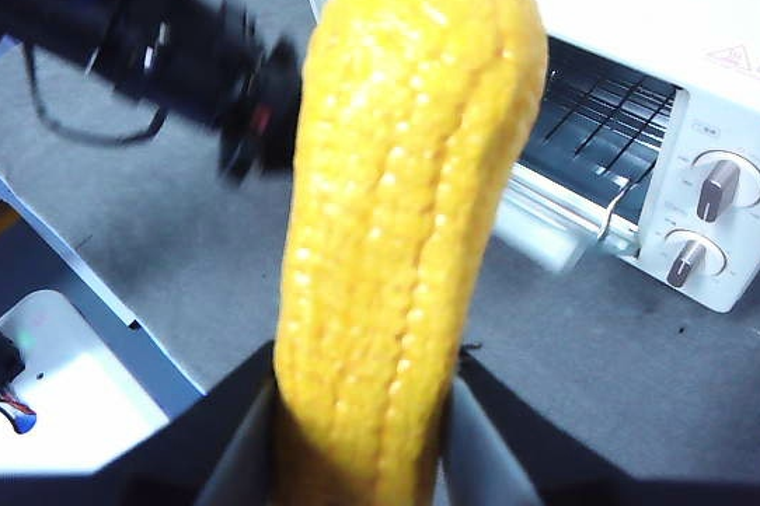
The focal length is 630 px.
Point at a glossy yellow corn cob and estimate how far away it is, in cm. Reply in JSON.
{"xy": [426, 65], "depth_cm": 8.5}
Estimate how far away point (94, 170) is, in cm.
63.9
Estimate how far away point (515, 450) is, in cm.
8.8
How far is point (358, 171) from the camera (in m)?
0.09
